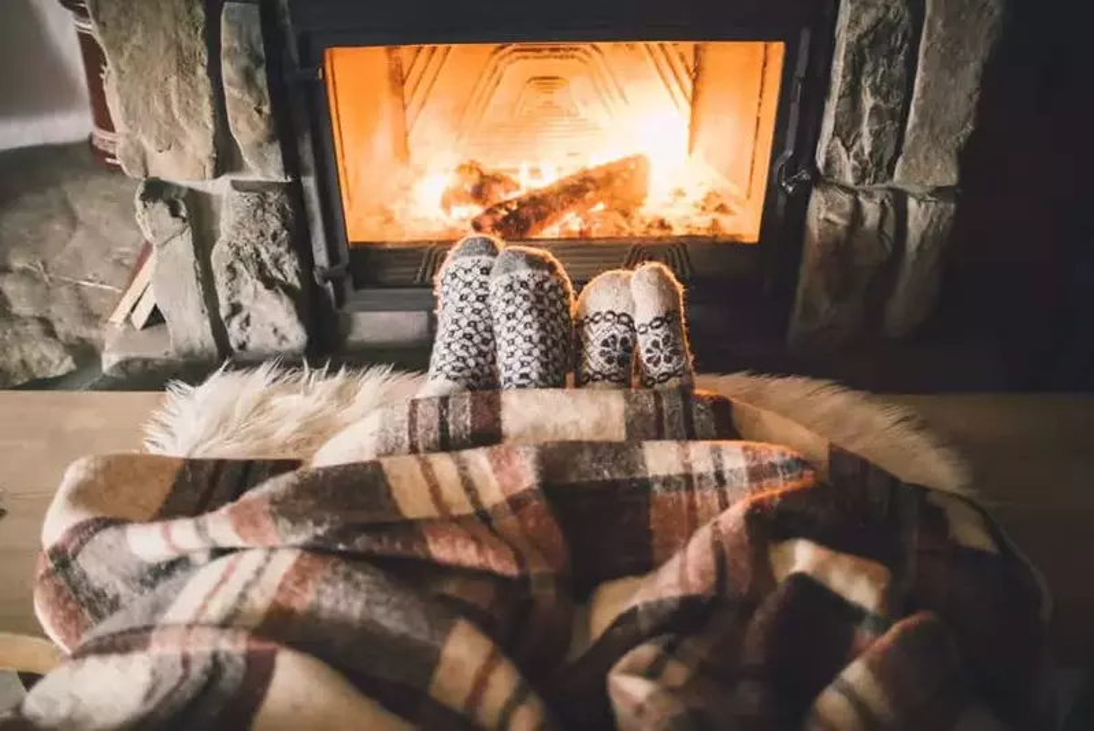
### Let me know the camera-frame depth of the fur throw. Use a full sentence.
The photo places the fur throw at a depth of 7.3 ft.

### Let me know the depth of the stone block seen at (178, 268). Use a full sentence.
The photo places the stone block seen at (178, 268) at a depth of 7.5 ft.

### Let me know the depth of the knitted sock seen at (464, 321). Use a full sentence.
The photo places the knitted sock seen at (464, 321) at a depth of 7.0 ft.

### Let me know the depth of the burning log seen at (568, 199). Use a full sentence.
The photo places the burning log seen at (568, 199) at a depth of 7.9 ft.

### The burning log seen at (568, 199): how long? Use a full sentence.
Measured end to end, the burning log seen at (568, 199) is approximately 0.9 ft.

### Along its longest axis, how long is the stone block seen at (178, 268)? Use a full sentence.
The estimated length of the stone block seen at (178, 268) is 0.9 ft.

